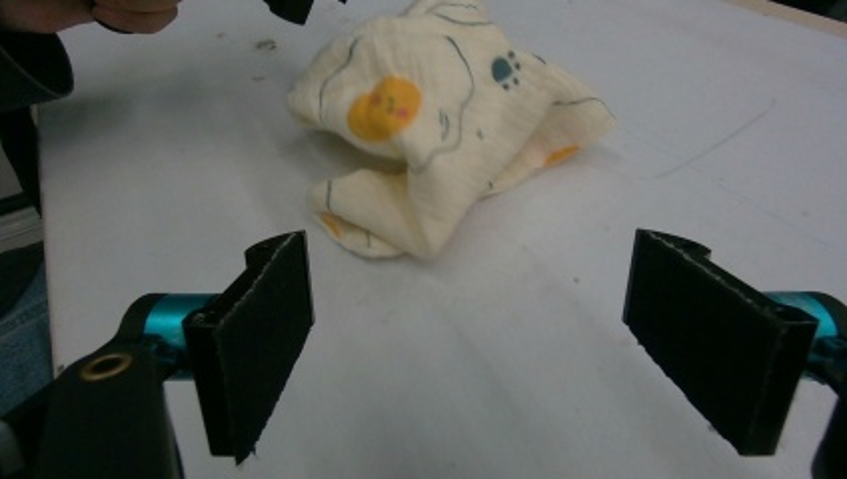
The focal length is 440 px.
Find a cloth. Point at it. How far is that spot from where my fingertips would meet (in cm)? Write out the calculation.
Where the fingertips would meet: at (457, 264), depth ≈ 11.2 cm
Cloth: at (442, 100), depth ≈ 19.4 cm
Forward = object depth - fingertip depth = 19.4 - 11.2 = 8.2 cm
Right of the fingertips ≈ 0.0 cm
Down from the fingertips ≈ -6.9 cm
Total distance = sqrt(forward^2 + right^2 + down^2) = sqrt(8.2^2 + 0.0^2 + (-6.9)^2) = 10.7 cm
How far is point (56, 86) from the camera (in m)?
0.253
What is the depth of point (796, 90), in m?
0.266
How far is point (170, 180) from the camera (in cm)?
24.9
